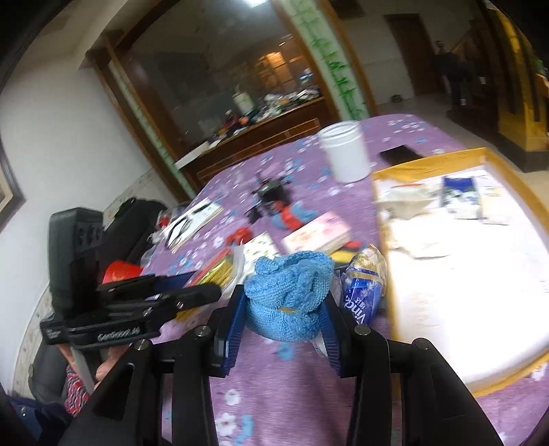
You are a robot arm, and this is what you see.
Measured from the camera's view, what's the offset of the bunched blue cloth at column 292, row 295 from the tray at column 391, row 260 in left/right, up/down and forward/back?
left 123 mm, down 1 mm, back 116 mm
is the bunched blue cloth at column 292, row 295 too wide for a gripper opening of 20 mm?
yep
